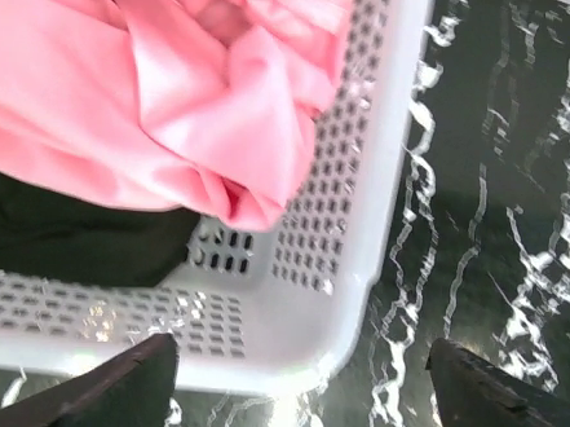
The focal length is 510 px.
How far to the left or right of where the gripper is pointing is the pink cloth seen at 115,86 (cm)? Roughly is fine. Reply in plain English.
For the fingers to line up with the pink cloth seen at 115,86, the hand should shift 10 centimetres left.
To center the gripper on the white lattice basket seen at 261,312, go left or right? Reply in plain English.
The side of the gripper that the white lattice basket seen at 261,312 is on is the left.
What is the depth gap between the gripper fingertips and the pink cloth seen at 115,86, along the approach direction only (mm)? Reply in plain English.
Only counting the approach direction, the pink cloth seen at 115,86 is forward of the fingertip plane by 153 millimetres.
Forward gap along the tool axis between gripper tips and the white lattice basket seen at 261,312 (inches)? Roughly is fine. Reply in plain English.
The fingertips would draw even with the white lattice basket seen at 261,312 after a forward move of 4 inches.
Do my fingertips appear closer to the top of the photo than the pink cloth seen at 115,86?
No.
